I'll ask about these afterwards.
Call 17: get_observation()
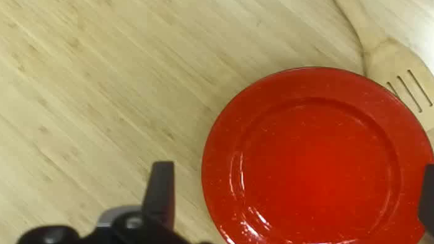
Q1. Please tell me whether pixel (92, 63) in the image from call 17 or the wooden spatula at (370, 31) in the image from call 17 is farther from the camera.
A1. Pixel (92, 63) in the image from call 17

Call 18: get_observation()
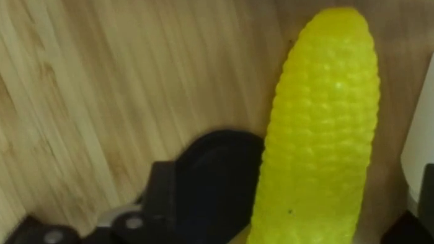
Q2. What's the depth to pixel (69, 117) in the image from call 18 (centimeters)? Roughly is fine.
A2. Approximately 21 centimetres

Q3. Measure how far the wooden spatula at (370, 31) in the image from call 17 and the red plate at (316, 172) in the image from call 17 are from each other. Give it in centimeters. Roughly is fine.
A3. Approximately 17 centimetres

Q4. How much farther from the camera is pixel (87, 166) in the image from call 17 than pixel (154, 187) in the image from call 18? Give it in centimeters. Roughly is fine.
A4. 49 centimetres

